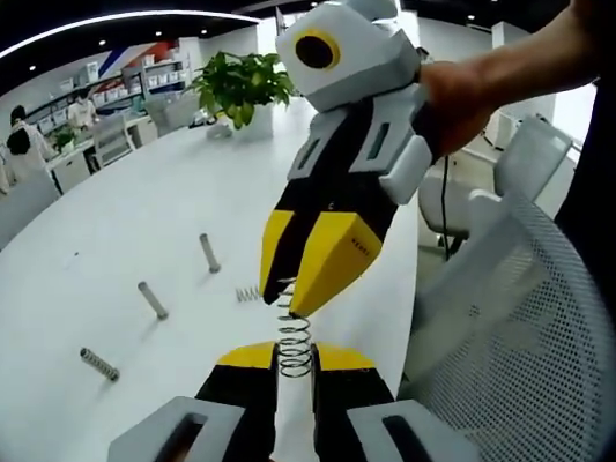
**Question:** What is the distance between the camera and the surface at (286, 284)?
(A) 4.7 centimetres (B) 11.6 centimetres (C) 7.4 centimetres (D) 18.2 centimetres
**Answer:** B

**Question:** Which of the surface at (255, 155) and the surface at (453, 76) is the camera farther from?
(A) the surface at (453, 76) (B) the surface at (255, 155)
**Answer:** B

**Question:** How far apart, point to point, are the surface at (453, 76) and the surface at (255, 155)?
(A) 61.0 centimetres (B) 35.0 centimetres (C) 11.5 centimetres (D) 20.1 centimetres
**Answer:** A

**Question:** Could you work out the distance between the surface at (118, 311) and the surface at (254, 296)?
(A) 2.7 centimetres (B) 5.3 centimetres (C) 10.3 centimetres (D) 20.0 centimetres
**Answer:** D

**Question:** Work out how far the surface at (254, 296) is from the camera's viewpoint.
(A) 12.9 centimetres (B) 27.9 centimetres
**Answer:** B

